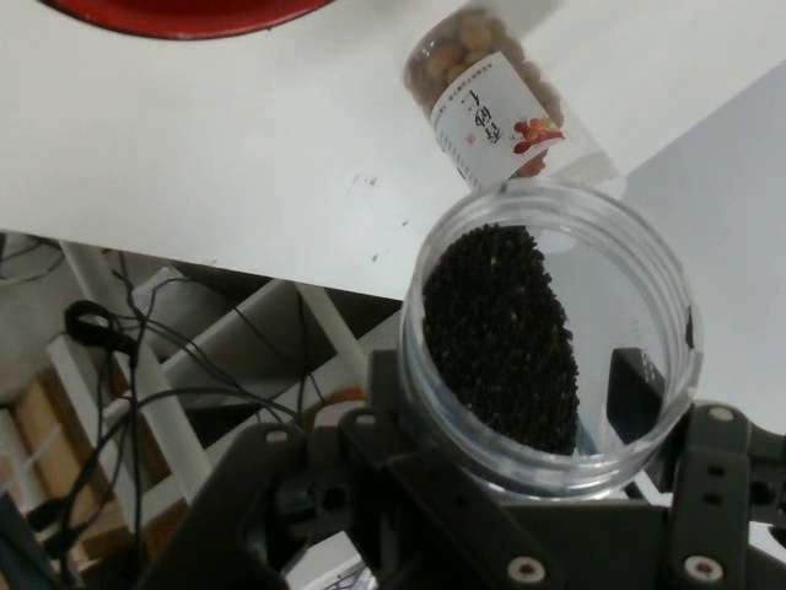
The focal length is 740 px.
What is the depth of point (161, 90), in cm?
31.5
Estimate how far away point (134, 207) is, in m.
0.38
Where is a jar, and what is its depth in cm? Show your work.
Pixel: (495, 113)
Edge pixels: (452, 157), (549, 85)
Apparent span = √((549 - 452)² + (157 - 85)²) = 121 px
Actual span ≈ 6.0 cm
Depth = focal length · actual span / apparent span = 740 · 6.0 / 121 = 36.7 cm
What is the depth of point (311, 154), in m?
0.42
